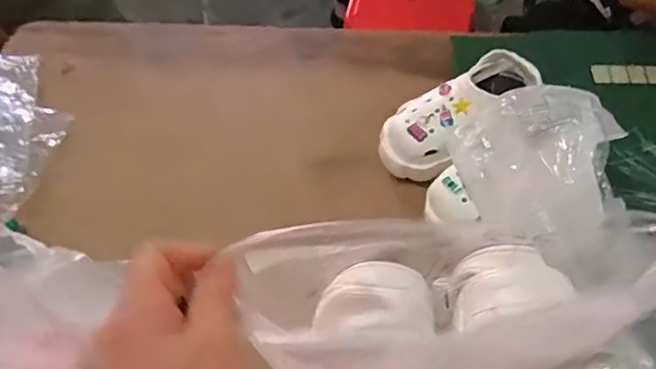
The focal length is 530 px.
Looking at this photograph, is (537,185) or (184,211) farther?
(184,211)

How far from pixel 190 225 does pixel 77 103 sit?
0.799 ft

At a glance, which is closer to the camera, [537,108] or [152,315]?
[152,315]

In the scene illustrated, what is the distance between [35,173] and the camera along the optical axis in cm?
81.2

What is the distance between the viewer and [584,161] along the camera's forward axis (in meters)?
0.592

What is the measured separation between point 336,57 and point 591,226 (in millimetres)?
538

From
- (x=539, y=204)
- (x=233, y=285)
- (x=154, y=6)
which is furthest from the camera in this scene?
(x=154, y=6)

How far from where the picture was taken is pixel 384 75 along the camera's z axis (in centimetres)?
96.8

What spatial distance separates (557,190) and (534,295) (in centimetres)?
27.8

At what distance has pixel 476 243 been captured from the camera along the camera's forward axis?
640 mm

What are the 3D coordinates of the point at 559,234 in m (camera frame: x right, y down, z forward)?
(0.275, 0.058, 0.593)

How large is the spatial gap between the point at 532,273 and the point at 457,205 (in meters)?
0.296

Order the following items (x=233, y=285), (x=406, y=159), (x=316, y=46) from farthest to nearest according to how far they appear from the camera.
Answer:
(x=316, y=46)
(x=406, y=159)
(x=233, y=285)

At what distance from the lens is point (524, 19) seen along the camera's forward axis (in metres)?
1.366

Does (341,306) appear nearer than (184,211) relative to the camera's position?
Yes

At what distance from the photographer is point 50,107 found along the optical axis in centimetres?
88.2

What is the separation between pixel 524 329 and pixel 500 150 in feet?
1.030

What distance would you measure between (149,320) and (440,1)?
126.4cm

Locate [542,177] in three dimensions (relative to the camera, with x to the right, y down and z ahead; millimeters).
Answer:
(256, -8, 604)

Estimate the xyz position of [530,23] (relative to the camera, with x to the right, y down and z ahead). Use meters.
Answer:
(0.528, -0.416, 1.355)

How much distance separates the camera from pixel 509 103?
25.01 inches

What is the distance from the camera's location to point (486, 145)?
0.627 m

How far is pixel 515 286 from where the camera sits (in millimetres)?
368
